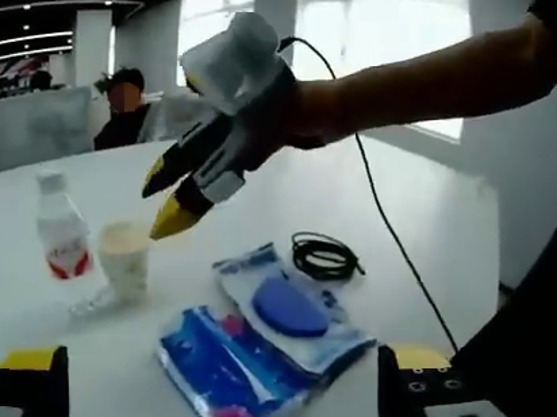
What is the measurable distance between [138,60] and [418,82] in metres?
6.53

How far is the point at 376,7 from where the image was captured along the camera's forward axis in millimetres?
2080

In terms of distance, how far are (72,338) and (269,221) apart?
0.40 meters

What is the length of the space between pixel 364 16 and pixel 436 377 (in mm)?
2942

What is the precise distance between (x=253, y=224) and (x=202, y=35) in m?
4.43

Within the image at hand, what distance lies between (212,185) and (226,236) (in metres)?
0.28

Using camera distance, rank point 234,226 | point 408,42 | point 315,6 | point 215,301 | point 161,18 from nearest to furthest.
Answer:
point 215,301, point 234,226, point 408,42, point 315,6, point 161,18

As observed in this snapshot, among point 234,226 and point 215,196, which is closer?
point 215,196

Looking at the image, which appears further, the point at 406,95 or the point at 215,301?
the point at 215,301

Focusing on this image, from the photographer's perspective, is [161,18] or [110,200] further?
[161,18]

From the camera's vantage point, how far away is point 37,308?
26.0cm

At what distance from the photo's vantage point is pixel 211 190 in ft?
0.74

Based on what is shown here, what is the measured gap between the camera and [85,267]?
25.6 cm

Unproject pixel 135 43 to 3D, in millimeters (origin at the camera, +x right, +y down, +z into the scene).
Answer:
(-3001, -3696, 5021)

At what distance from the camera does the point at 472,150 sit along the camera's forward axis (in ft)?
6.03

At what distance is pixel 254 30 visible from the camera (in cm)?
18.3

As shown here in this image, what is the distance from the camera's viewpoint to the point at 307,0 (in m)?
2.56

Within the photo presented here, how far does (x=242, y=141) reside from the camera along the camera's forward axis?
22.7cm

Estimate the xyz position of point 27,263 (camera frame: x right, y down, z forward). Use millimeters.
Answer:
(-398, 90, 326)

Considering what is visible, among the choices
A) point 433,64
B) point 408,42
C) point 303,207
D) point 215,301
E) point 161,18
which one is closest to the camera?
point 433,64

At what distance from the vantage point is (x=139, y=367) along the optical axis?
9.39 inches

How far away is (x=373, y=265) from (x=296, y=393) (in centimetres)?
29.1

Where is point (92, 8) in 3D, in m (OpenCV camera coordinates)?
(-3.437, -4.009, 3.723)
